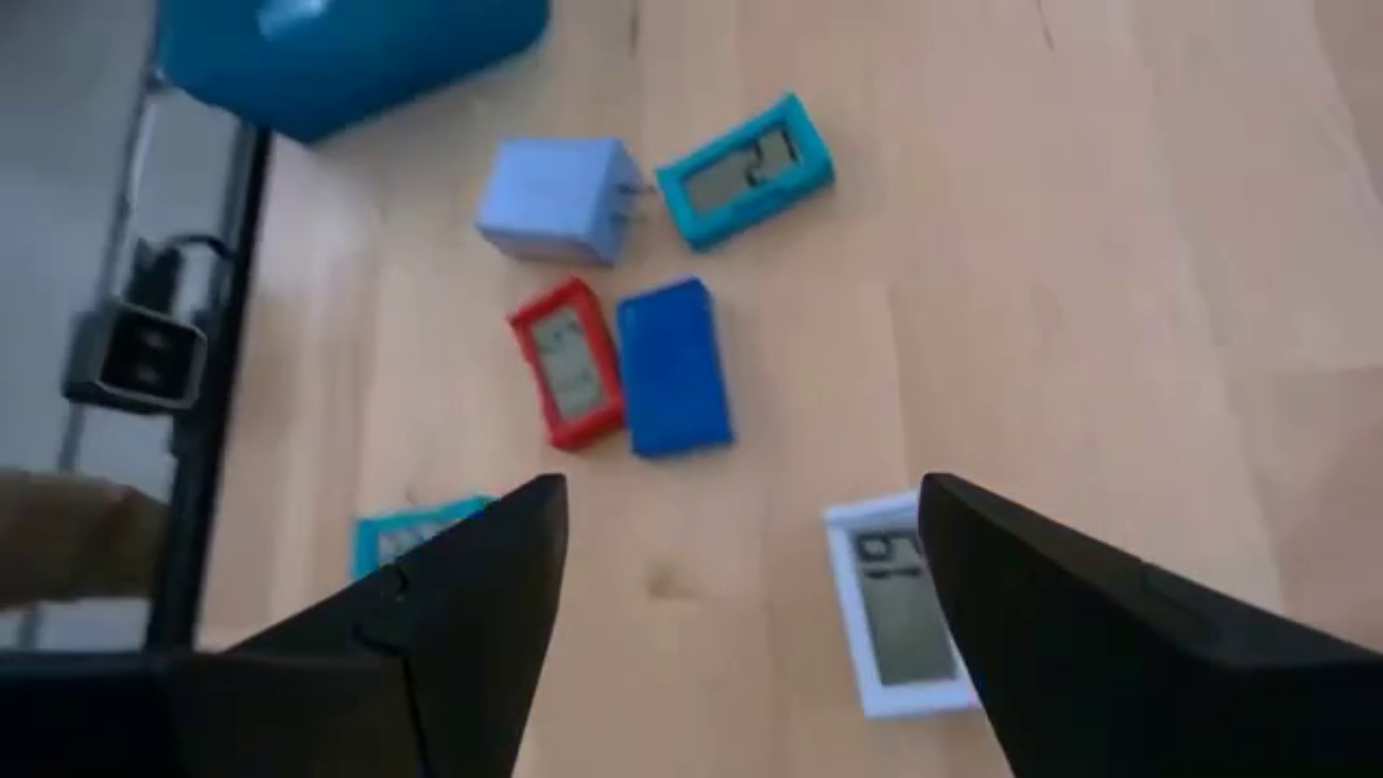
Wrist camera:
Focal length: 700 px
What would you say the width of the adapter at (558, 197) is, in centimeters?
Around 6.4 centimeters across.

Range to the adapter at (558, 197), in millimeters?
About 282 millimeters from the camera.

